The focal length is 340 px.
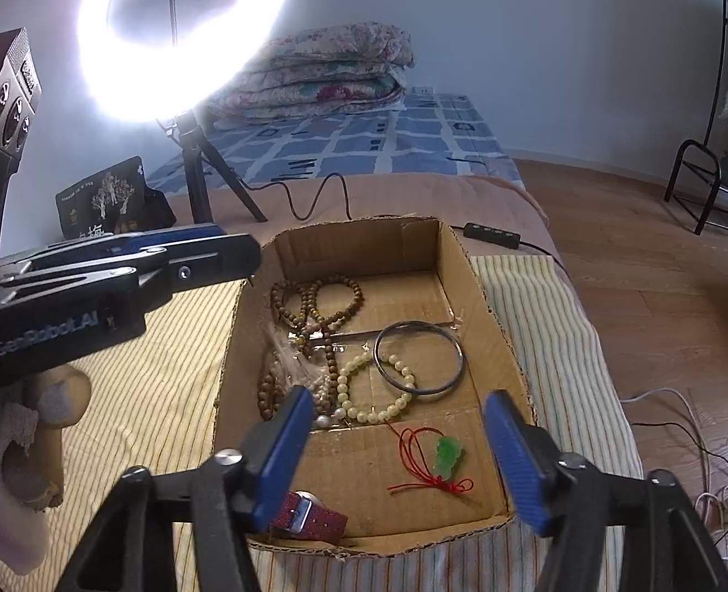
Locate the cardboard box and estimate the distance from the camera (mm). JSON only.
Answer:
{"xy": [508, 361], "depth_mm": 188}

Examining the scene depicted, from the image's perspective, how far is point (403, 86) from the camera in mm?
932

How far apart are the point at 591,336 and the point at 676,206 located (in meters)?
1.657

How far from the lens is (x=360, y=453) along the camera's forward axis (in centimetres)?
20.7

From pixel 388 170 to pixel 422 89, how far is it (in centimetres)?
104.9

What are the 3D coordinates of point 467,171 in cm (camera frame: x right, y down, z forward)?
(18.3, -22.6, 56.5)

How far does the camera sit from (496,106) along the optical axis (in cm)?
131.5

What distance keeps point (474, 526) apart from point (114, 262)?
0.211 metres

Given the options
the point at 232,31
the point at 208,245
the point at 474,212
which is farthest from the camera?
the point at 474,212

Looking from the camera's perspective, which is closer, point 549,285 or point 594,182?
point 549,285

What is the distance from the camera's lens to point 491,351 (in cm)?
21.1

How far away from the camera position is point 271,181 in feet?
1.969

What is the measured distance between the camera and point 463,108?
1.024 m

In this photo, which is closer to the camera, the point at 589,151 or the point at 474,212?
the point at 474,212

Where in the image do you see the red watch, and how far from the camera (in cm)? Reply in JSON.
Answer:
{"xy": [310, 516], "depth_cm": 13.6}

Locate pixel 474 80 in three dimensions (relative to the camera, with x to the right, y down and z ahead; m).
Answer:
(0.476, -0.985, 1.254)

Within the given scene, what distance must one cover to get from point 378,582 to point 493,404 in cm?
14.4

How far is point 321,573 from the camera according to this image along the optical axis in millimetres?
152

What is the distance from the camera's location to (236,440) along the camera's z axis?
0.596 feet
